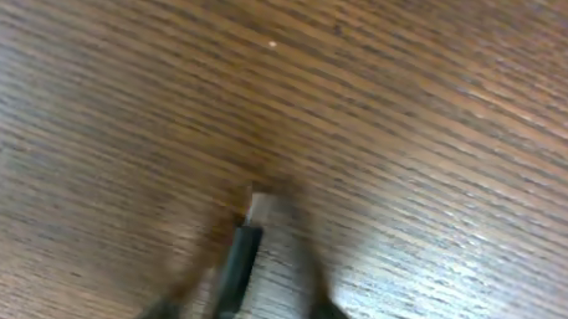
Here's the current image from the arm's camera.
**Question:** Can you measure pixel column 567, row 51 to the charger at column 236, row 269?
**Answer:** Roughly 7.7 cm in a straight line.

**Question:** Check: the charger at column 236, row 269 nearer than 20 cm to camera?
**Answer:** Yes.

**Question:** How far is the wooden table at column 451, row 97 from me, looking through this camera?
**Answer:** Roughly 8.0 cm.

